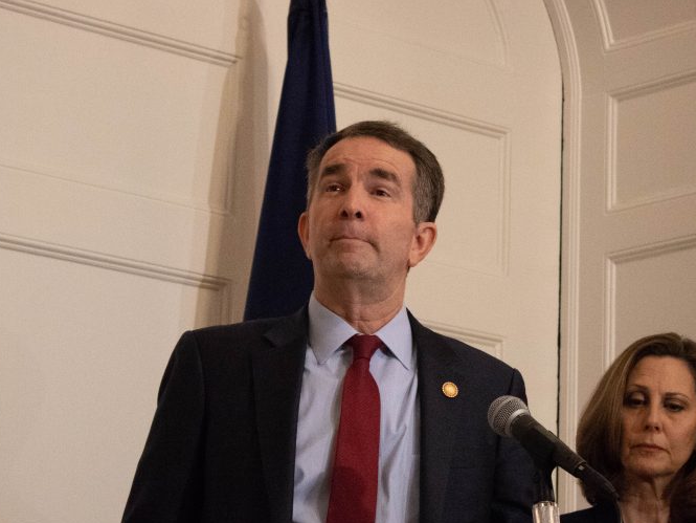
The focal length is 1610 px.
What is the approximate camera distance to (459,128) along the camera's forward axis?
5.09m

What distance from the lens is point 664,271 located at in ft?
16.5

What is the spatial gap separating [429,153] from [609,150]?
7.02 ft

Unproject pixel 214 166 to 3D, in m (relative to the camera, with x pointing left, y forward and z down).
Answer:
(0.37, 4.47, -0.26)

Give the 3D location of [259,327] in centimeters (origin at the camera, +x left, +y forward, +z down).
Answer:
(17, 299, 12)

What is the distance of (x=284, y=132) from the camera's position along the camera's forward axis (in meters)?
4.27

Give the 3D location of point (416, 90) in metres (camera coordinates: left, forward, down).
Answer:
(-0.21, 4.98, -0.53)

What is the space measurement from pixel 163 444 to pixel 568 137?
2799 millimetres

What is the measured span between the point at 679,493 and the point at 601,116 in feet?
6.16

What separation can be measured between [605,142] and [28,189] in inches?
79.2

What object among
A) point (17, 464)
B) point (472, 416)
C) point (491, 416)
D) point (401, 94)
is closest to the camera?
point (491, 416)

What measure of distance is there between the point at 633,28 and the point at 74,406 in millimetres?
2296

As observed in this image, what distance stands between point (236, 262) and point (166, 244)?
0.72 ft

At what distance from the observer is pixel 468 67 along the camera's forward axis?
16.8 feet

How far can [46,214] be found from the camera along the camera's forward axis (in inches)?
163

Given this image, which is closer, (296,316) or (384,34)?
(296,316)

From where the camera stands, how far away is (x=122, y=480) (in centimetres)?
412

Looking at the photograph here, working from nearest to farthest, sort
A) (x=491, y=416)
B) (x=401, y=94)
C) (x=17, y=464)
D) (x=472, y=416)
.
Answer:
(x=491, y=416) < (x=472, y=416) < (x=17, y=464) < (x=401, y=94)

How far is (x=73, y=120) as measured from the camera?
424 cm

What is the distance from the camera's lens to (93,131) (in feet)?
14.0

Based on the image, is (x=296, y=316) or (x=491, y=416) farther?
(x=296, y=316)

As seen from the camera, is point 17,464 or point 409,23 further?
point 409,23

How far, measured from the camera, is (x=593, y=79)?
210 inches
